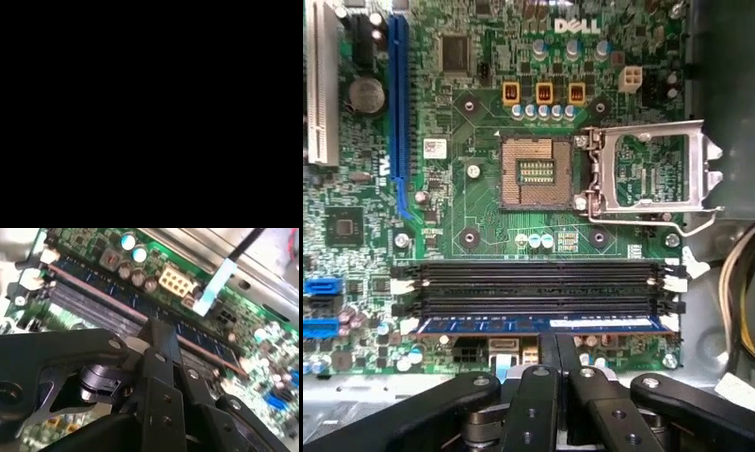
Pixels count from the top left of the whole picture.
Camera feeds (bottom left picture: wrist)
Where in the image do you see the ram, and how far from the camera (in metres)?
[94,287], 0.173 metres

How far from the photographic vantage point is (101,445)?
2.90 inches

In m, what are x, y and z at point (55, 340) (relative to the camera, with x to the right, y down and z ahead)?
(-0.029, 0.000, 0.096)

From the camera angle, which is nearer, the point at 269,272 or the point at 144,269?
the point at 144,269

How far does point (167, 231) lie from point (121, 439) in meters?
0.15

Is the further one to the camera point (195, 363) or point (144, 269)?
point (195, 363)

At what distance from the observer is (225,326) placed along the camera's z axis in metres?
0.21

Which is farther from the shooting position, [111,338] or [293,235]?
[293,235]

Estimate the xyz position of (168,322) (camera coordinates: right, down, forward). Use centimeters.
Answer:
(1.2, -1.0, 18.8)

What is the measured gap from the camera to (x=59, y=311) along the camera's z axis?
0.21 m

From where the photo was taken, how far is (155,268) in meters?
0.19

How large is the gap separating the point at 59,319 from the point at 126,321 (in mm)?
49

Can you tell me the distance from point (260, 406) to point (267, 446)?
158 mm

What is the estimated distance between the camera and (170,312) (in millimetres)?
201

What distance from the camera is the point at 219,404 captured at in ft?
0.38

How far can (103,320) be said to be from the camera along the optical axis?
20.5 cm

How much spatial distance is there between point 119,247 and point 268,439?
13.4cm

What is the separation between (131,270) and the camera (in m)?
0.19
